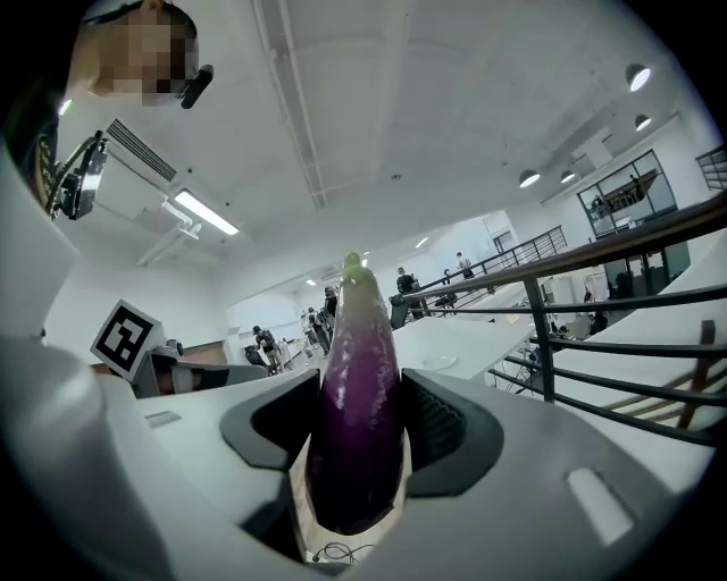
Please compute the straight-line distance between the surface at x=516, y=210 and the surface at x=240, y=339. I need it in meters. 9.759 m
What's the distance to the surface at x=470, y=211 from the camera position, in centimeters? 407.1 cm
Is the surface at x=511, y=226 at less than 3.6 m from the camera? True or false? False
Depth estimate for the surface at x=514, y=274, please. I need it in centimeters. 73.8 cm
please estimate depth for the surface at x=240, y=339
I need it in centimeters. 381.6 cm
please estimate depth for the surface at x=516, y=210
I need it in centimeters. 468.8 cm
